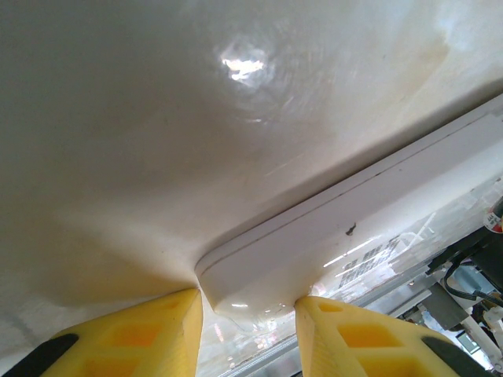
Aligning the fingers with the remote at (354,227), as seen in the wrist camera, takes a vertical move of 0.030 m up.
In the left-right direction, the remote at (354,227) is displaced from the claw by 0.026 m to the right.
